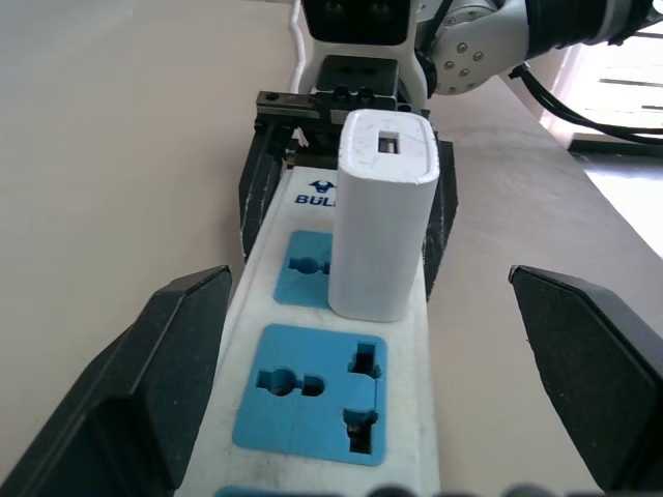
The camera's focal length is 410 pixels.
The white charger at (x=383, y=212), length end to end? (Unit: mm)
~63 millimetres

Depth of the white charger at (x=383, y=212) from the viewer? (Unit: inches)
~4 inches

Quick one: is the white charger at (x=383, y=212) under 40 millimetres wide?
Yes

